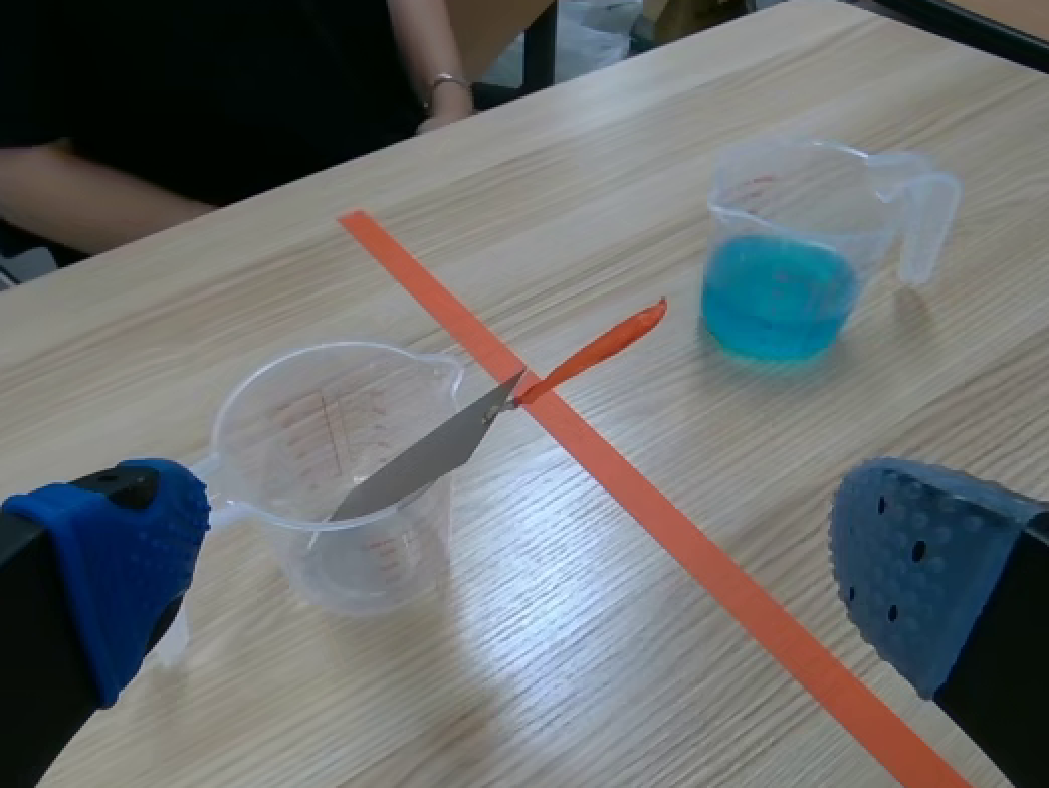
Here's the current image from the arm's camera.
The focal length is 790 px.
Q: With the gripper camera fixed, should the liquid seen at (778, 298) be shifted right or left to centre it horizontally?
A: Left
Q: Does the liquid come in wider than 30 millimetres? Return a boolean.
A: True
